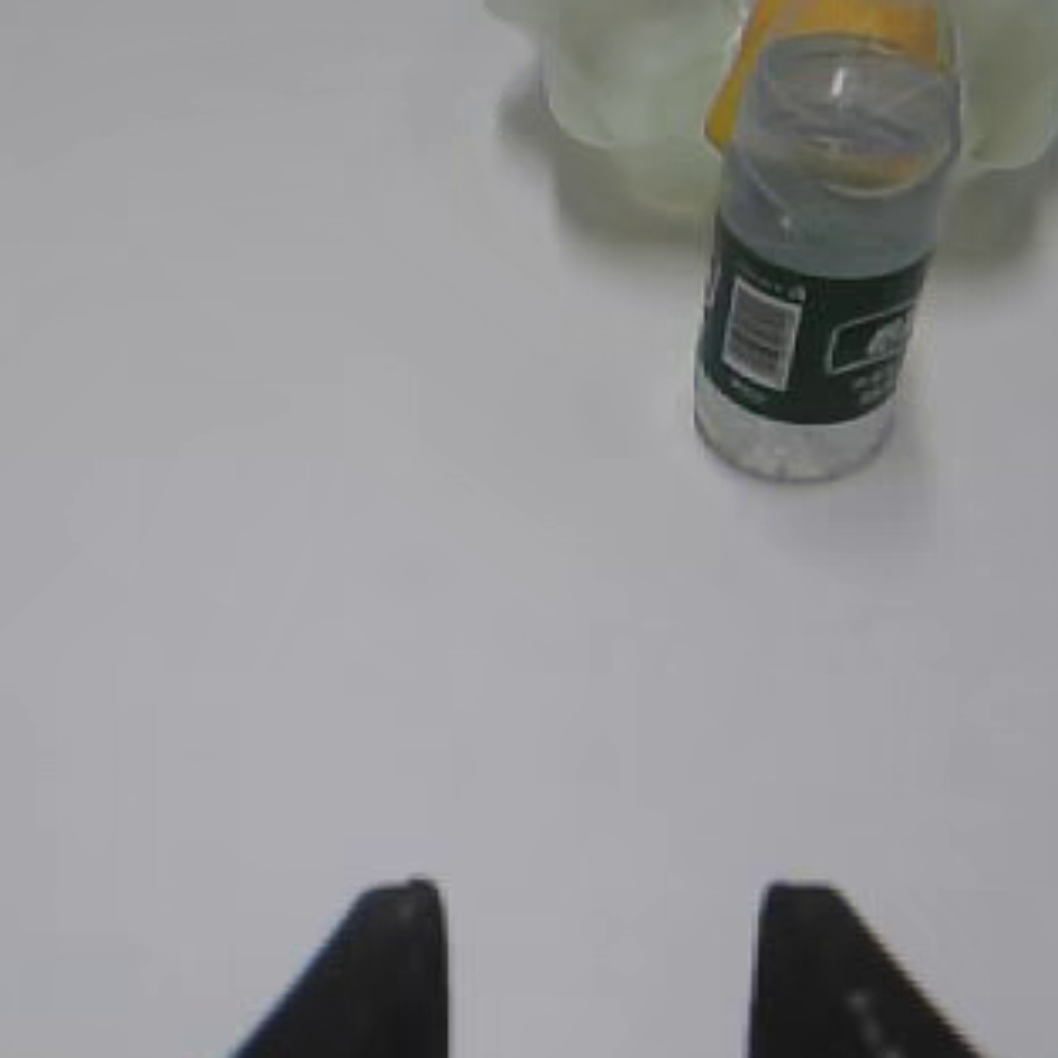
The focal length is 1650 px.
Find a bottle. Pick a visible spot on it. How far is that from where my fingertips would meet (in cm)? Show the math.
Where the fingertips would meet: pixel (596, 1050), depth: about 12.0 cm
Bottle: pixel (840, 156), depth: about 39.9 cm
Ahead = object depth - fingertip depth = 39.9 - 12.0 = 27.9 cm
Right of the fingertips: about 6.5 cm
Down from the fingertips: about -13.2 cm
Straight-line distance = sqrt(ahead^2 + right^2 + down^2) = sqrt(27.9^2 + 6.5^2 + (-13.2)^2) = 31.5 cm
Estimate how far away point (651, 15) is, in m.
0.613
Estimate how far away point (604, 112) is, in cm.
56.6
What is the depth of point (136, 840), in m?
0.392
